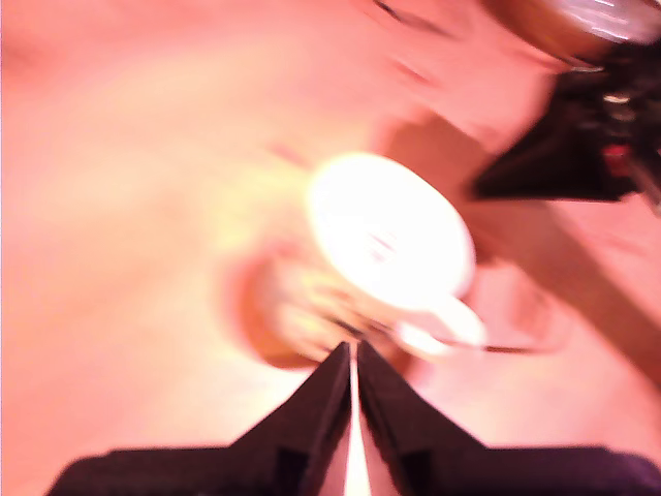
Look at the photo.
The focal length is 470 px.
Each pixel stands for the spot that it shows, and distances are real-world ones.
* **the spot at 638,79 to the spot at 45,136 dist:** 31 centimeters
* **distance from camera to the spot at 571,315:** 33 centimeters
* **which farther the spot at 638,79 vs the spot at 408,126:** The spot at 408,126
